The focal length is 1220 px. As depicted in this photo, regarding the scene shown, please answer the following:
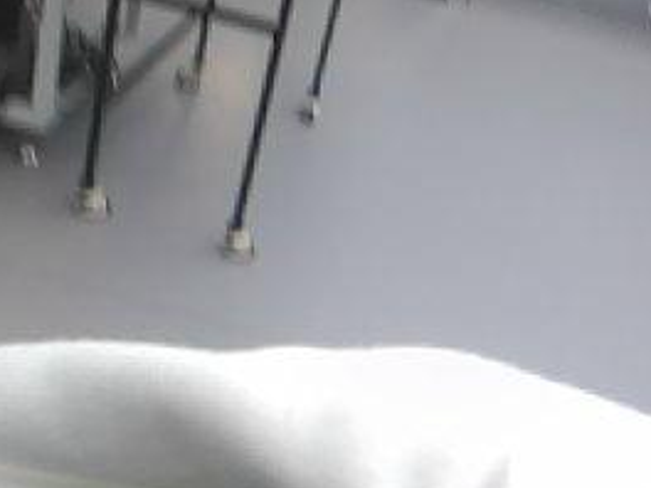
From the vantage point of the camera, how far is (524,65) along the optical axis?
428.1 centimetres

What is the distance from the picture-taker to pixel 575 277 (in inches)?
116.05

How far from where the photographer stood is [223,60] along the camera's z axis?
3708mm

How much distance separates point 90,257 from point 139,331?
0.281 metres

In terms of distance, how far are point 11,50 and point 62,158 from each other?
0.913ft

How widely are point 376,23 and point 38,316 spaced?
7.442ft

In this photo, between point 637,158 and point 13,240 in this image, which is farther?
point 637,158

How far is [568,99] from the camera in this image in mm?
4075

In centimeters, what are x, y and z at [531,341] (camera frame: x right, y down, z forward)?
(45.1, 21.4, 263.8)

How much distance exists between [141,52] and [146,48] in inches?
1.53

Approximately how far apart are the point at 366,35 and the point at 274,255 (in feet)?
5.373

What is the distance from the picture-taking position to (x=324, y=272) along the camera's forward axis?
2.719 meters

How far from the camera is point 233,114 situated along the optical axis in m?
3.380

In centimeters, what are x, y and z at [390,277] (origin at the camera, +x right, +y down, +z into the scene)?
(14.8, 7.6, 275.6)

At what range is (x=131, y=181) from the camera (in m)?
2.943

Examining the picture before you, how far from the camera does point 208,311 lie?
250.2cm

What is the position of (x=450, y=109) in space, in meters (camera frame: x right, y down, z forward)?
(0.385, -0.416, 3.744)

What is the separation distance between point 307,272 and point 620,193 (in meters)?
1.180

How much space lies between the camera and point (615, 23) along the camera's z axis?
5.080 meters
